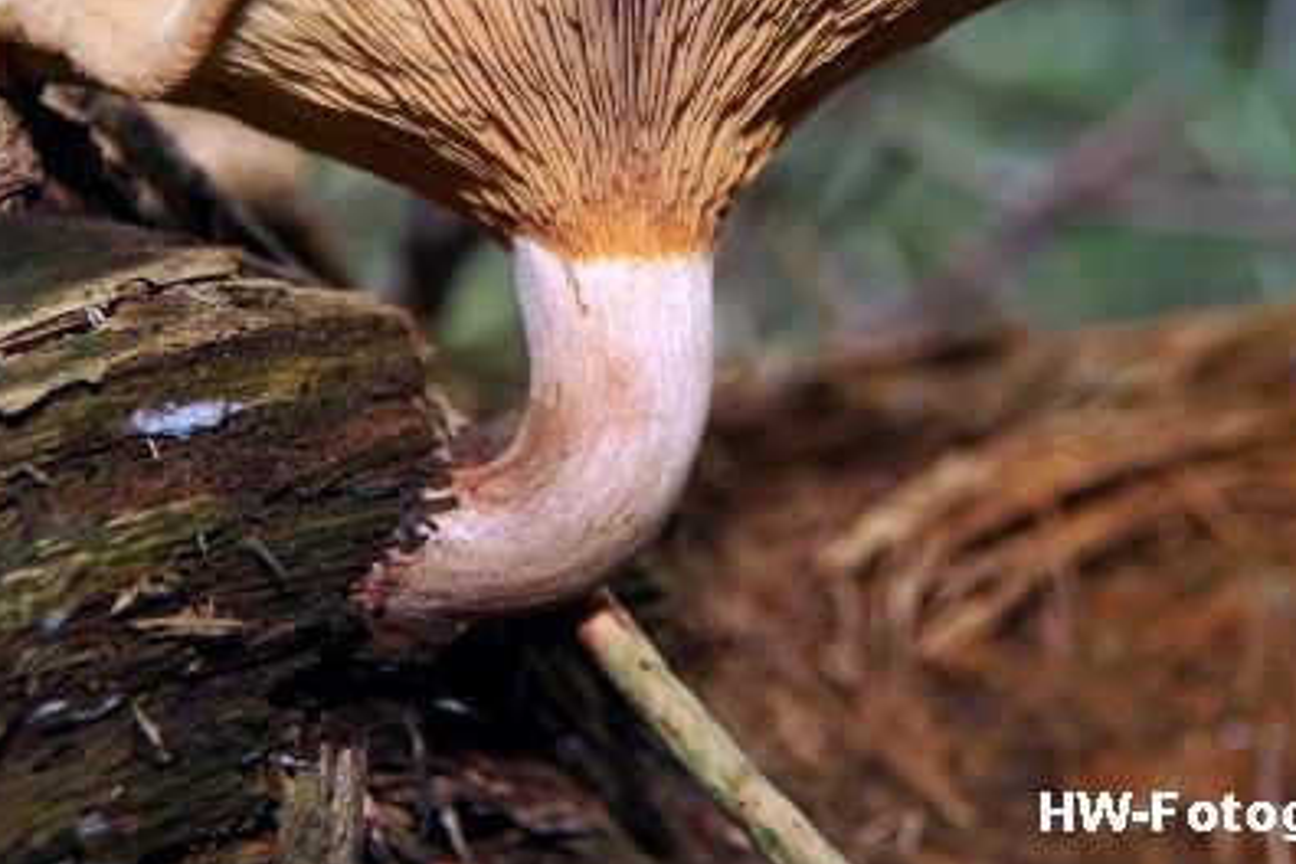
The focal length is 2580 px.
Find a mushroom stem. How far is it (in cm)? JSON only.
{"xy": [574, 440], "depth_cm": 19.9}
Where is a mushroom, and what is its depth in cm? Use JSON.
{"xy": [584, 63], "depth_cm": 19.0}
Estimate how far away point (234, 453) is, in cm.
18.7
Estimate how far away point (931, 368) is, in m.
0.292
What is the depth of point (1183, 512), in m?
0.262
